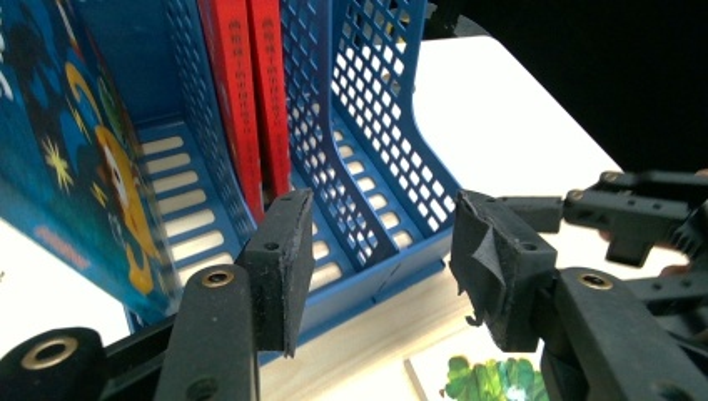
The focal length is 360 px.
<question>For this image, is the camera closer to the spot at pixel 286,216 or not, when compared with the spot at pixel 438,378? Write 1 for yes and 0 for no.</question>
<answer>1</answer>
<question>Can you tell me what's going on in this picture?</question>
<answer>A black two-fingered gripper is held in front of a blue plastic rack with books standing in it, on a light-coloured surface.</answer>
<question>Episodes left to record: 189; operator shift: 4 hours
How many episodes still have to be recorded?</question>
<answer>There are 189 episodes left to record.</answer>
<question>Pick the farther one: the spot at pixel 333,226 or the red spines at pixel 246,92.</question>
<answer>The spot at pixel 333,226 is deeper.</answer>
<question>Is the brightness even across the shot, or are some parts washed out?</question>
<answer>Uneven; the white surface is washed out.</answer>
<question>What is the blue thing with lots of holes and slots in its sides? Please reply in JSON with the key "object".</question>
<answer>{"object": "plastic book rack"}</answer>
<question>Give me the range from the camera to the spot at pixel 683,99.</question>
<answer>Its depth is about 36.1 in.</answer>
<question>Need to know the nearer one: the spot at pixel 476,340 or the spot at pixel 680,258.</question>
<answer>The spot at pixel 476,340 is nearer the lens.</answer>
